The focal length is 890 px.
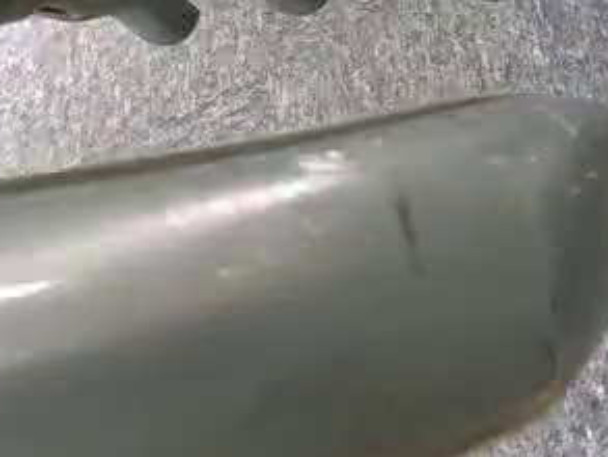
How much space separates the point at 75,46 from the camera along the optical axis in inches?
51.76

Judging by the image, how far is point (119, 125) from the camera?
119.3 centimetres

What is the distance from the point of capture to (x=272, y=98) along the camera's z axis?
1.06 m

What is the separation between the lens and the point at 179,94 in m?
1.16
